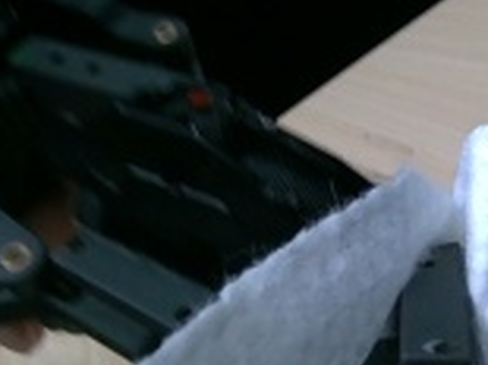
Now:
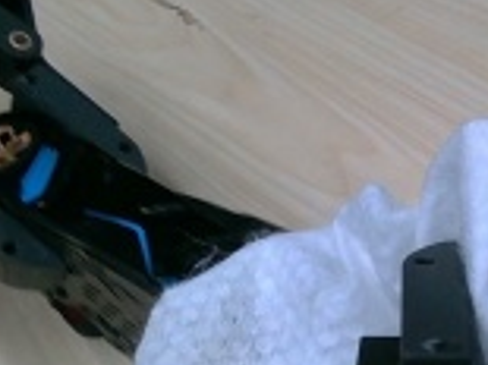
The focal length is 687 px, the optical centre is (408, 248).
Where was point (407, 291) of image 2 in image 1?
on the gripper
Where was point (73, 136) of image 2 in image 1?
moved
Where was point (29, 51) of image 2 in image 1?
moved
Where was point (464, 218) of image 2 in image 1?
moved
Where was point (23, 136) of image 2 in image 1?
moved
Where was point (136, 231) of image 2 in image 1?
moved
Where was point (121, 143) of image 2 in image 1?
moved
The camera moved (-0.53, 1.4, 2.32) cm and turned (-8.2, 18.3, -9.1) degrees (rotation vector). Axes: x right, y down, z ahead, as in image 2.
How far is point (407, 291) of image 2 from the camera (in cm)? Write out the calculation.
In image 1: it moves with the camera, so can't triangulate
Depth by eye ≈ 8.9 cm
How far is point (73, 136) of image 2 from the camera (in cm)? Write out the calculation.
In image 1: it moved, so can't triangulate
Depth by eye ≈ 16.7 cm
